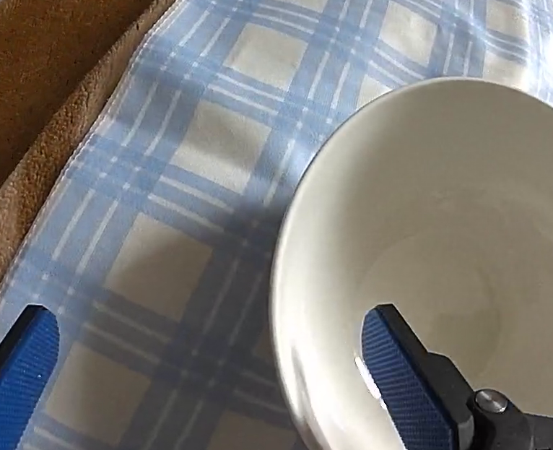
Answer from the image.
Calculate the distance from the spot at pixel x=234, y=249 to the spot at pixel x=123, y=14. [m] Answer in JSON.
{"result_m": 0.156}
Q: distance between the spot at pixel x=369, y=287 and the spot at pixel x=476, y=196? [m] Answer in JSON.
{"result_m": 0.050}
Find the depth of the spot at pixel x=234, y=249. [m] Answer in JSON.
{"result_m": 0.155}
More than 0.16 m between the camera and the spot at pixel x=1, y=99? Answer in JSON.
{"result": true}
Depth of the spot at pixel x=369, y=287 from the viewer? [m] Answer in JSON.
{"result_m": 0.151}
Need the farther of the spot at pixel x=476, y=196 and the spot at pixel x=380, y=12 from the camera. Answer in JSON.
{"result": "spot at pixel x=380, y=12"}
